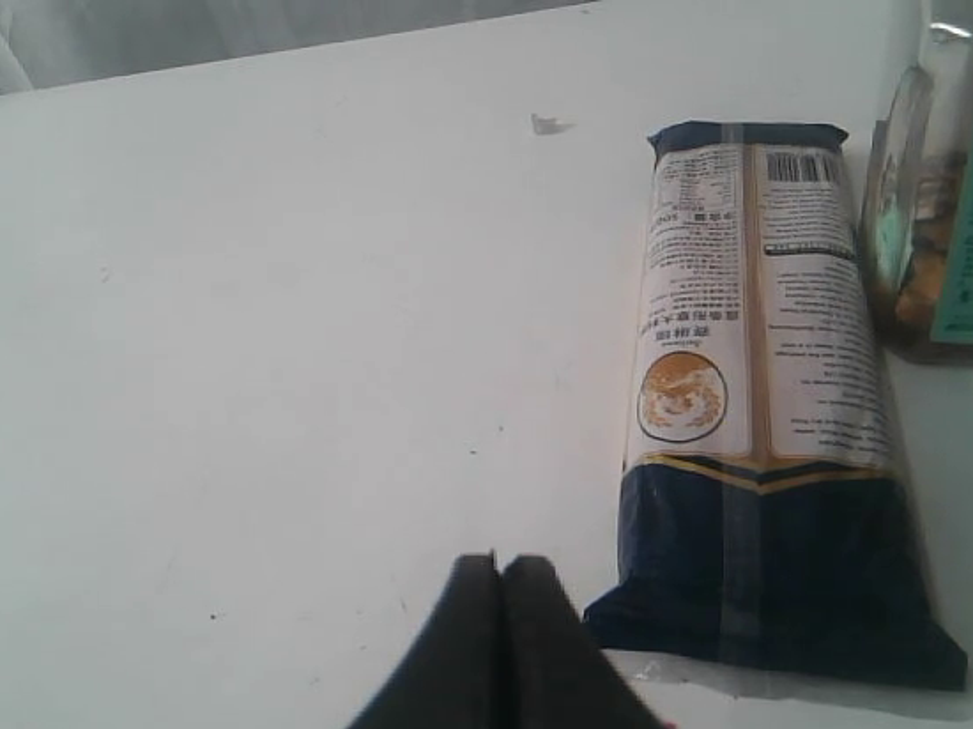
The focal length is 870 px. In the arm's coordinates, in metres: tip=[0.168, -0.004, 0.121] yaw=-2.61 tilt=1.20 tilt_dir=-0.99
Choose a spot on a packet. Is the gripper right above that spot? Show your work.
Packet: pixel (759, 391)
Spot straight below the gripper: below the image
Gap right in the image ≈ 0.074 m
Gap up in the image ≈ 0.141 m
Image right, in the arm's axes = (cos(yaw), sin(yaw)) = (cos(-2.61), sin(-2.61)) = (-0.862, -0.507)
Image up, in the arm's axes = (-sin(yaw), cos(yaw)) = (0.507, -0.862)
Move = gap right × image right + gap up × image up = 0.074 × (-0.862, -0.507) + 0.141 × (0.507, -0.862) = (0.008, -0.159) m
Target = tip + move = (0.168, -0.004) + (0.008, -0.159) = (0.176, -0.163) m
Length of the move = √(0.008² + (-0.159)²) = 0.159 m
Lined up (within 0.02 m)? 0.159 ≥ 0.02, so no
